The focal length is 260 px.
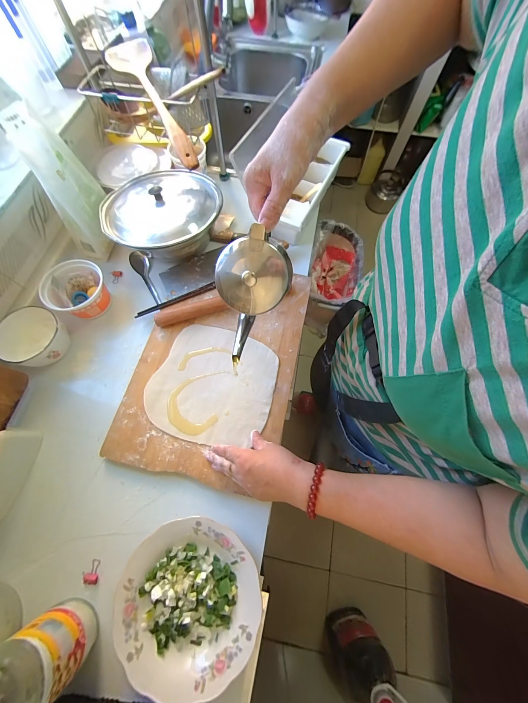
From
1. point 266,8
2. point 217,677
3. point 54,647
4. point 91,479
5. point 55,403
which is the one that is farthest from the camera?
point 266,8

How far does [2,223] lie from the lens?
1.574ft

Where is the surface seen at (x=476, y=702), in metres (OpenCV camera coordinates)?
(0.658, 1.091, 0.800)

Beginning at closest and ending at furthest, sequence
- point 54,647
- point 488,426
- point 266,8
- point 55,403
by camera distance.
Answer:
1. point 488,426
2. point 54,647
3. point 55,403
4. point 266,8

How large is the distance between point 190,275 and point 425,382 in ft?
1.69

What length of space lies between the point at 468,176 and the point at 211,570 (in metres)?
0.54

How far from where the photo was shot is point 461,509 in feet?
0.88

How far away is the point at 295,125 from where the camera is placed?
256 mm

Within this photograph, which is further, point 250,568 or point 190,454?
point 190,454

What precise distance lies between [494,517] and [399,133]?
6.433 feet

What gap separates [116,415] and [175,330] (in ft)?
0.62

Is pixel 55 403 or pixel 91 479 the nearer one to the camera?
pixel 91 479

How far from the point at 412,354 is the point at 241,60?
1532mm

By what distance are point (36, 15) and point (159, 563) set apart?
3.852ft

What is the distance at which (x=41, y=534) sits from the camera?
406 millimetres

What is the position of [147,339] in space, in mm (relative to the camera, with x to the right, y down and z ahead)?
(-237, -24, 525)

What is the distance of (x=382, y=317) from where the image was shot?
26.8cm

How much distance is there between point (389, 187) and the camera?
1.73 metres

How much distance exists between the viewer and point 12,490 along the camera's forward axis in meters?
0.42

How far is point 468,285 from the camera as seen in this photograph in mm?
178

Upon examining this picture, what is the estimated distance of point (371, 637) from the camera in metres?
0.81

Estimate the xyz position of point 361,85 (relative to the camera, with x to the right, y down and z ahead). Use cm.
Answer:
(10.0, -27.5, 26.6)

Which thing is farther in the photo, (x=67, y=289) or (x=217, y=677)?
(x=67, y=289)
